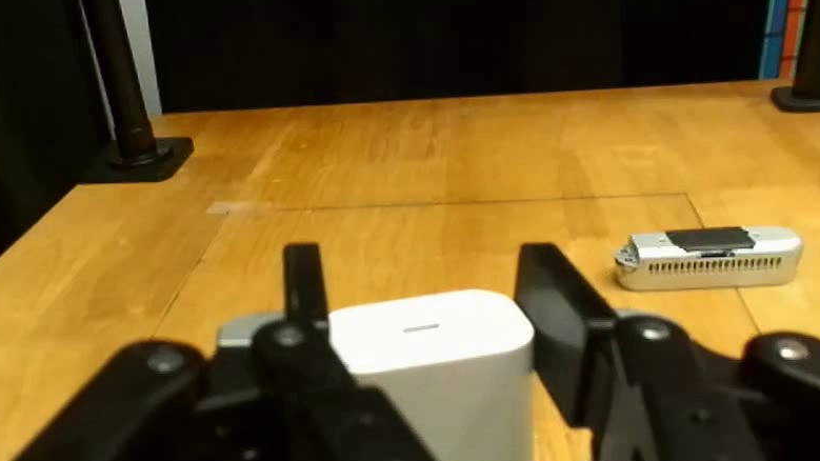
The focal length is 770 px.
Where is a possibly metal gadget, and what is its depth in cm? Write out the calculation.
Location: (740, 256)
Opposite edges: (707, 229), (710, 286)
Apparent size = √((710 - 707)² + (286 - 229)²) = 57 px
Actual size ≈ 3.1 cm
Depth = focal length · actual size / apparent size = 770 · 3.1 / 57 = 41.9 cm
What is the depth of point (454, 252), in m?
0.483
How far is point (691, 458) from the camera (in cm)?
8.8
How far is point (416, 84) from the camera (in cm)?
75.6
